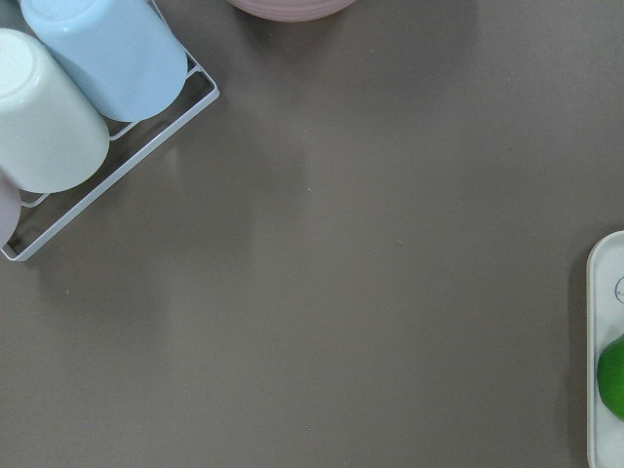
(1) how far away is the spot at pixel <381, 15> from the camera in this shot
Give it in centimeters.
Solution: 41.1 cm
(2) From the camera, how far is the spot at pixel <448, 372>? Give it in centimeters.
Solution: 38.5 cm
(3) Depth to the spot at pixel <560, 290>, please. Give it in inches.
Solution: 15.4 in
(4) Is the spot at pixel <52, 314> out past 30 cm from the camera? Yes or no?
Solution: Yes
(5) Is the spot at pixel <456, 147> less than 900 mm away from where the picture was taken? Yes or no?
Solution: Yes
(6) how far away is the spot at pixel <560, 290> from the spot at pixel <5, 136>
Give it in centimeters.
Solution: 42.4 cm
